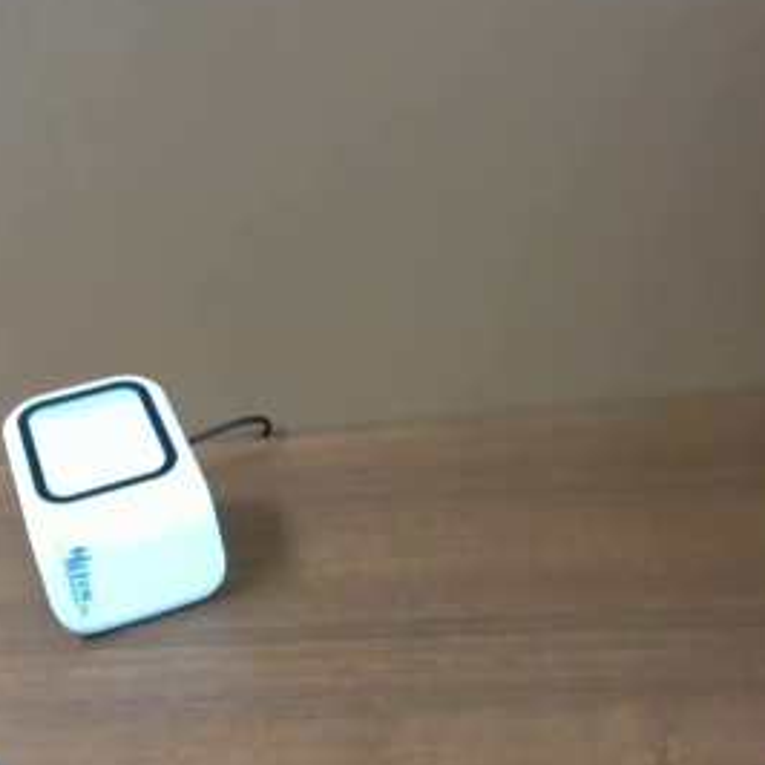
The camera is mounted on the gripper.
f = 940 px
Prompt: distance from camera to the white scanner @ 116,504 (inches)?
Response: About 17.8 inches.

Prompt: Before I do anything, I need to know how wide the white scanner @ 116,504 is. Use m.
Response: About 0.089 meters.

